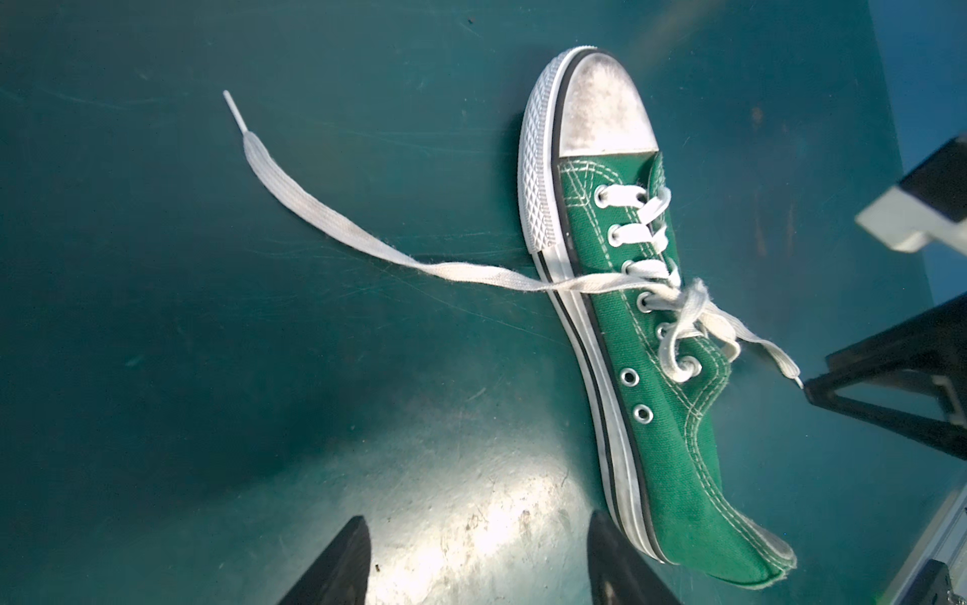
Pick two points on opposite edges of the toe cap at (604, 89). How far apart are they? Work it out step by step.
True size ≈ 4.7 cm
Edges: (603, 53), (608, 154)
Apparent size = √((608 - 603)² + (154 - 53)²) = 101 px
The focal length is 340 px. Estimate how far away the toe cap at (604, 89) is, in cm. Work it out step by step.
Depth = focal length · true size / apparent size = 340 · 4.7 / 101 = 15.8 cm
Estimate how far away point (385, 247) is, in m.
0.153
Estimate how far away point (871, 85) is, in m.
0.372
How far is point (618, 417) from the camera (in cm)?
17.2
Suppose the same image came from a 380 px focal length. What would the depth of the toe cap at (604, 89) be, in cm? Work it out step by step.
Depth = focal length · true size / apparent size = 380 · 4.7 / 101 = 17.7 cm
